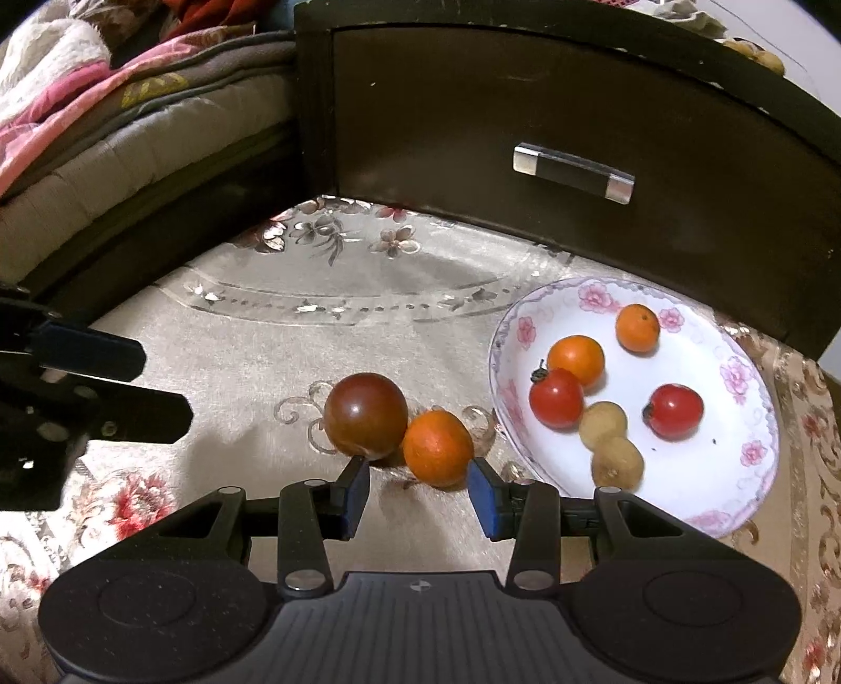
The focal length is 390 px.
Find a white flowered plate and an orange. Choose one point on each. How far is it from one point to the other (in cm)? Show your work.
White flowered plate: pixel (710, 478), depth ≈ 16.3 cm
Orange: pixel (436, 442), depth ≈ 16.8 cm
Gap in the image plane ≈ 15.3 cm
Depth gap = 16.8 − 16.3 = 0.5 cm
Total distance = √(gap in the image plane² + depth gap²) = √(15.3² + 0.5²) = 15.3 cm
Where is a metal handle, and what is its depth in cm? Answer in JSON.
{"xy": [567, 169], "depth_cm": 23.6}
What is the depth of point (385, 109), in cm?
28.1
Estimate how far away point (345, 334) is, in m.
0.249
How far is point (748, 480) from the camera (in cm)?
14.5
